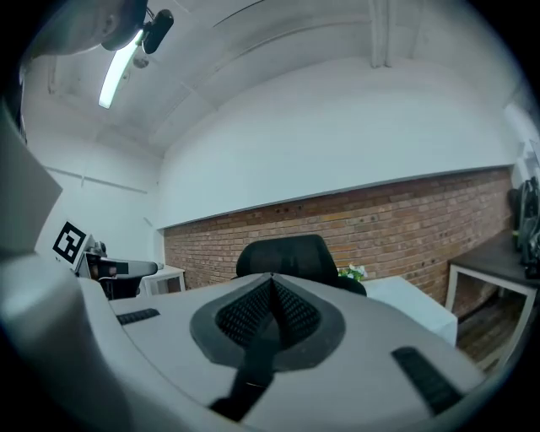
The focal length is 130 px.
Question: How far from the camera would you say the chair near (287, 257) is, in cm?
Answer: approx. 40.9 centimetres

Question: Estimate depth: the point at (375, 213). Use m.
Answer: approx. 0.753 metres

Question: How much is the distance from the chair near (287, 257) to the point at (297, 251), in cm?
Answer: approx. 4.1 centimetres

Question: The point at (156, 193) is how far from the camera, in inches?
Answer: approx. 76.1 inches

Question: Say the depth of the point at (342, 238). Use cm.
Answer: approx. 82.9 centimetres

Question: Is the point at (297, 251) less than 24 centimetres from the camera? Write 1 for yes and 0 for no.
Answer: 0

